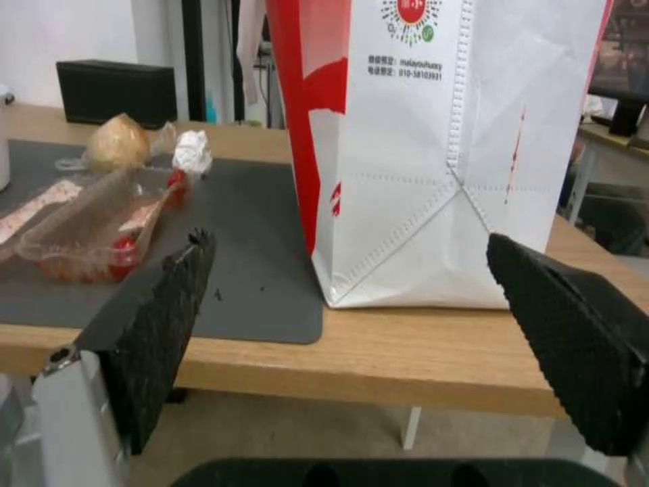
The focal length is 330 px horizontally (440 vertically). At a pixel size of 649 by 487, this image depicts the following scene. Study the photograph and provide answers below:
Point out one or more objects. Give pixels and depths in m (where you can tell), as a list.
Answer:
- takeout bag [433, 149]: 0.269 m
- clear hinged tray [88, 230]
- crumpled white tissue [193, 151]: 0.533 m

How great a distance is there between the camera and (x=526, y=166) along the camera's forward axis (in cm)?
27.1

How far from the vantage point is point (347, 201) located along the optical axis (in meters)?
0.284

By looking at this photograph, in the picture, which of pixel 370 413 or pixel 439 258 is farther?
pixel 370 413

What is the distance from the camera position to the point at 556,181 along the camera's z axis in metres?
0.274

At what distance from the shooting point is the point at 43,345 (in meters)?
0.251

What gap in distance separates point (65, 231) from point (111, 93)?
1.668 ft

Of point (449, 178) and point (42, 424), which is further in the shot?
point (449, 178)

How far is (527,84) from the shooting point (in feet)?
0.841

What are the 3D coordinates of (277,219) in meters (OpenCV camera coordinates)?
(-0.065, -0.026, 0.449)

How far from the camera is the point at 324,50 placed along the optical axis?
264mm

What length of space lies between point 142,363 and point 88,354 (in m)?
0.012

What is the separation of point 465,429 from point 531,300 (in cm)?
124.8

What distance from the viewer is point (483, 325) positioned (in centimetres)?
31.1

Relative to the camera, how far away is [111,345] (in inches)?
2.88

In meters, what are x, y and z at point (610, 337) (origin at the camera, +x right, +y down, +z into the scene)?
(0.064, 0.016, 0.073)

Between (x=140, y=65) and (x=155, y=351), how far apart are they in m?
0.867

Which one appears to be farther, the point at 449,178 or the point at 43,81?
the point at 43,81
